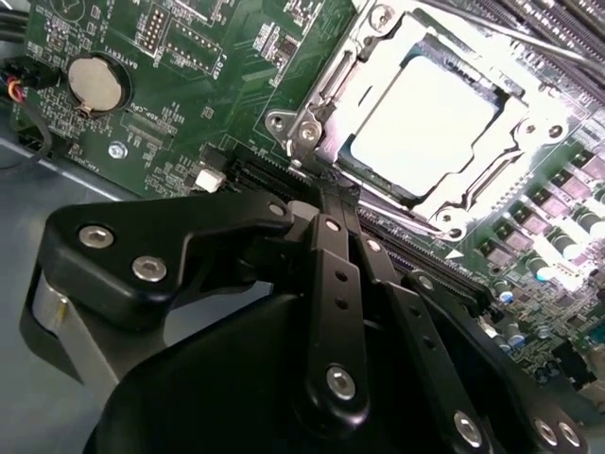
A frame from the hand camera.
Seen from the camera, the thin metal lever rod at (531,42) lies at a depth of 12.9 centimetres.
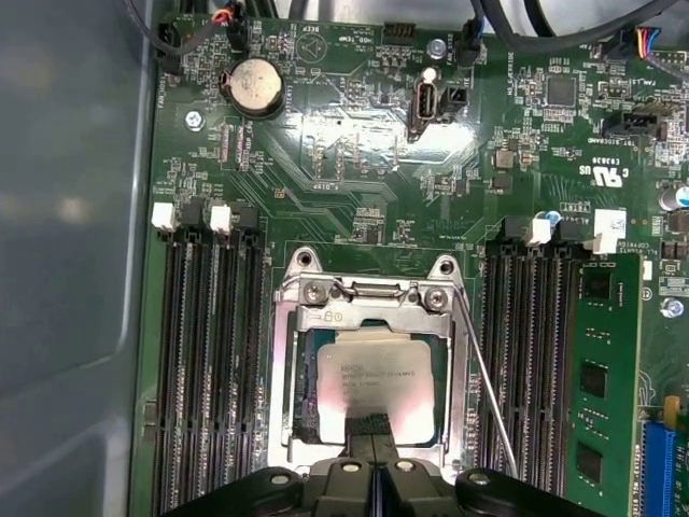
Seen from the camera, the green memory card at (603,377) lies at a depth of 14.7 centimetres.
